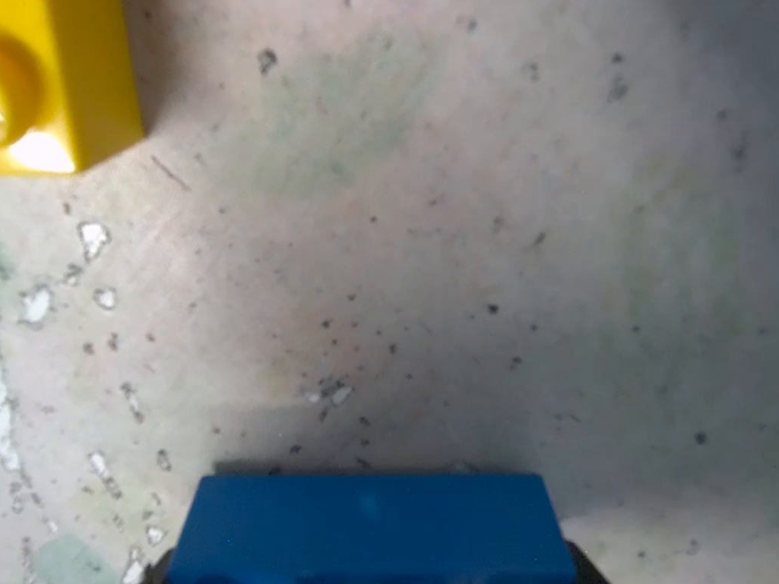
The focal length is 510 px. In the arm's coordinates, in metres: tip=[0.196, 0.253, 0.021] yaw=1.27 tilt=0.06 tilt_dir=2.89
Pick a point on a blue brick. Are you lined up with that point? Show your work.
Blue brick: pixel (370, 560)
Spot straight below the gripper: (359, 563)
Gap right in the picture ~ 0.002 m
Gap up in the picture ~ 0.014 m
Picture right, in the arm's axes = (cos(yaw), sin(yaw)) = (cos(1.27), sin(1.27)) = (0.296, 0.955)
Picture up, in the arm's axes = (-sin(yaw), cos(yaw)) = (-0.955, 0.296)
Move = gap right * picture right + gap up * picture up = 0.002 * (0.296, 0.955) + 0.014 * (-0.955, 0.296) = (-0.013, 0.006) m
Goal = tip + move = (0.196, 0.253) + (-0.013, 0.006) = (0.183, 0.259) m
Length of the move = sqrt((-0.013)**2 + 0.006**2) = 0.014 m
Lined up (within 0.02 m)? 0.014 < 0.02, so yes
